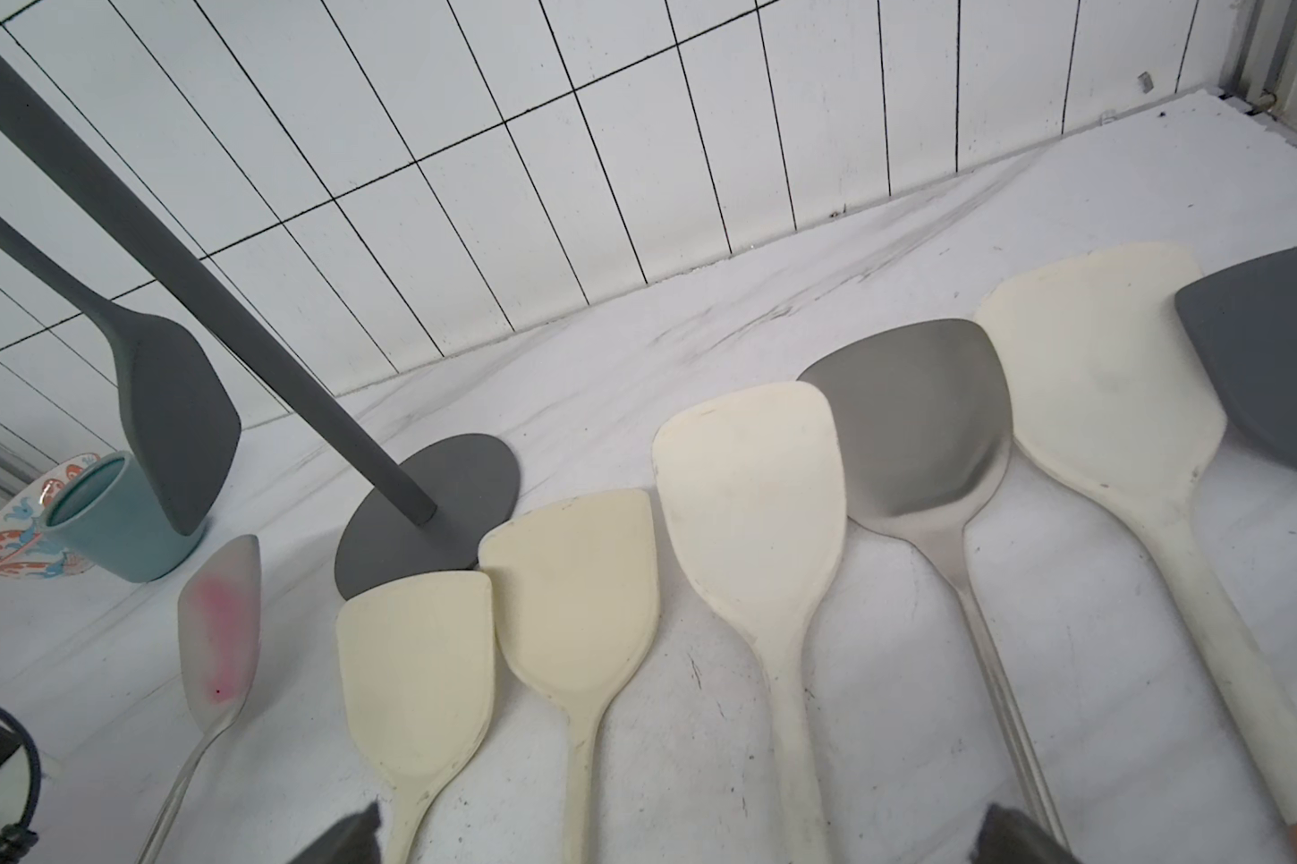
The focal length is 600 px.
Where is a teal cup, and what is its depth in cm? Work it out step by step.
Position in the image: (103, 516)
Edge pixels: (70, 481), (168, 571)
Span in pixels = √((168 - 70)² + (571 - 481)²) = 133 px
True span ≈ 10.1 cm
Distance = focal length · true span / span in pixels = 600 · 10.1 / 133 = 45.6 cm
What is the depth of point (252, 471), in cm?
54.3
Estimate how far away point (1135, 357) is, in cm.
26.0
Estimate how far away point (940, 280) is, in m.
0.38
